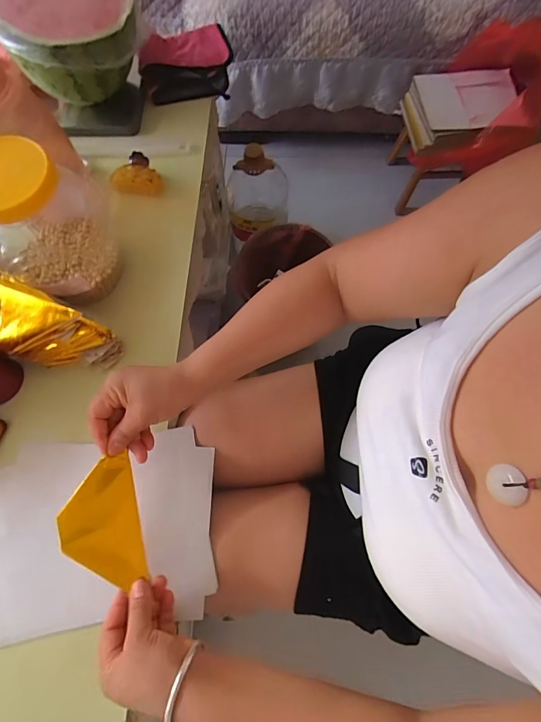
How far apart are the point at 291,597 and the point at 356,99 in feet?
4.027

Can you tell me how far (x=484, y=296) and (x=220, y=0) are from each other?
1.046 meters

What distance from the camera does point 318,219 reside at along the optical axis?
1.327 m

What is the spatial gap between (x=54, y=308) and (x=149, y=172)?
26.9cm

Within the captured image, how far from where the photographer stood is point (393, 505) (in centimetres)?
31.8

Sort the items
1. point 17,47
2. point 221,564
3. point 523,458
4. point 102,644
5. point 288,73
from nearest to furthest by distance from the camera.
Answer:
point 523,458
point 102,644
point 221,564
point 17,47
point 288,73

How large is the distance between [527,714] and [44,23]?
932 millimetres

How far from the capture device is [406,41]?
955 millimetres

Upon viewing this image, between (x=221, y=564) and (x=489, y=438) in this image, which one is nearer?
(x=489, y=438)

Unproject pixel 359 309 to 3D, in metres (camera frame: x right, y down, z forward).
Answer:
(0.094, -0.055, 0.403)

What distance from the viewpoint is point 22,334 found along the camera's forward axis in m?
0.463

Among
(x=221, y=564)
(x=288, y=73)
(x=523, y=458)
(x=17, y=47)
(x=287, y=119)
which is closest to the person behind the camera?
(x=523, y=458)

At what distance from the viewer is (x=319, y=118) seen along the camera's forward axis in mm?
1165

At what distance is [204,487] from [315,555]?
0.155 meters

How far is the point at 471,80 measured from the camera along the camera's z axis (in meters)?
0.975

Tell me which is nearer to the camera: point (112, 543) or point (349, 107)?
point (112, 543)

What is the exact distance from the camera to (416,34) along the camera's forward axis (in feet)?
3.065

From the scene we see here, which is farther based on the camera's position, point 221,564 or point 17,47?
point 17,47

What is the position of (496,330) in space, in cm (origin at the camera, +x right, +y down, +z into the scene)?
(14.9, -2.0, 25.1)

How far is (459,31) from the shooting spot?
3.023 ft

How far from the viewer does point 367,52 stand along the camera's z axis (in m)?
0.968

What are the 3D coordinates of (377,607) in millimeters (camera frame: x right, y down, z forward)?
(126, 290, 442)

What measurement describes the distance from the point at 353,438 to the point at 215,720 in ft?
0.978
